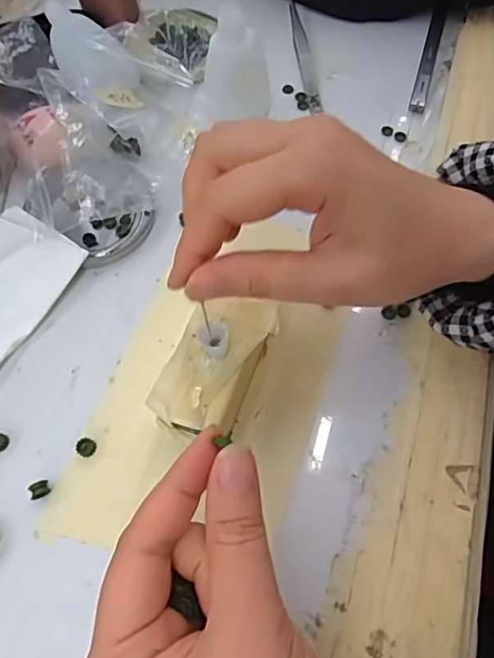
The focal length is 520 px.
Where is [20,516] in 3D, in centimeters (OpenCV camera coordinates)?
(-10.4, 8.6, 26.5)

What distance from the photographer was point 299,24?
1.292ft

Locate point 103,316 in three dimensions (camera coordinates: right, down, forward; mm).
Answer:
(-80, -9, 306)

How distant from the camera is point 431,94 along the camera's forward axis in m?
0.354

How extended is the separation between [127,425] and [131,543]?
10.6 centimetres

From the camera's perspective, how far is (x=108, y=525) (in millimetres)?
264

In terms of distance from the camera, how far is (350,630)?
0.236 m

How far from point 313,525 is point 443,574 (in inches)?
2.41

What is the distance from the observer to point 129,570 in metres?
0.179

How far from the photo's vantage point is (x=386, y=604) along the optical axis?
0.779 feet

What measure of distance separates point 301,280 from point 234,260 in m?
0.027

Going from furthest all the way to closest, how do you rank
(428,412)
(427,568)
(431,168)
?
(431,168), (428,412), (427,568)

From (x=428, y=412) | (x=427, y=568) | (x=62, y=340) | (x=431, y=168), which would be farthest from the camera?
(x=431, y=168)

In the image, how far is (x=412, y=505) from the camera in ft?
0.830

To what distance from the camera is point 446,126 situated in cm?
34.7

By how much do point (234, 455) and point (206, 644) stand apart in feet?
0.176

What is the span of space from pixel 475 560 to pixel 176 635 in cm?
14.2

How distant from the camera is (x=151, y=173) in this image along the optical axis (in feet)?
1.123

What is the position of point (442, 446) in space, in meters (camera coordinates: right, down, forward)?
(0.099, 0.058, 0.261)

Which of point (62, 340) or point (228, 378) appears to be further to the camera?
point (62, 340)

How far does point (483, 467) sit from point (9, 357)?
0.830 ft

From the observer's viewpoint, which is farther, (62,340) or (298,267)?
(62,340)

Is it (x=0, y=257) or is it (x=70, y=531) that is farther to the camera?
(x=0, y=257)
